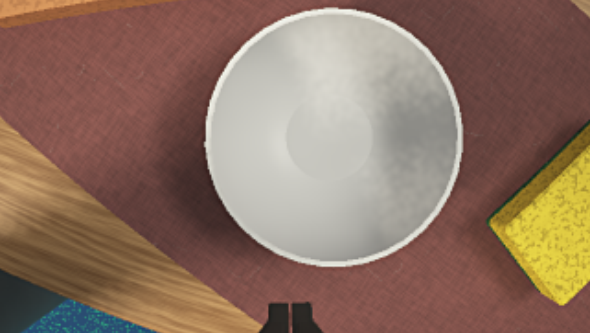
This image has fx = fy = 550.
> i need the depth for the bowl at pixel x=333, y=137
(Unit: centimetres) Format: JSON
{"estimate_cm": 35.3}
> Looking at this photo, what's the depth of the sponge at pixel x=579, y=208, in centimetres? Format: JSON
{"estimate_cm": 32.0}
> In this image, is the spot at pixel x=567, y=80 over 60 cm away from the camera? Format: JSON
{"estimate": false}
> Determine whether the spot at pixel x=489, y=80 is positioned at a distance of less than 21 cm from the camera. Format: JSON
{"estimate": false}
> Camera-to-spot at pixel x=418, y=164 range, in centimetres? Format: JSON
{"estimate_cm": 33.4}
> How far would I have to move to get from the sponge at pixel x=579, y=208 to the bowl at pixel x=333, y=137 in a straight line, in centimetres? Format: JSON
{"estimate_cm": 16.6}
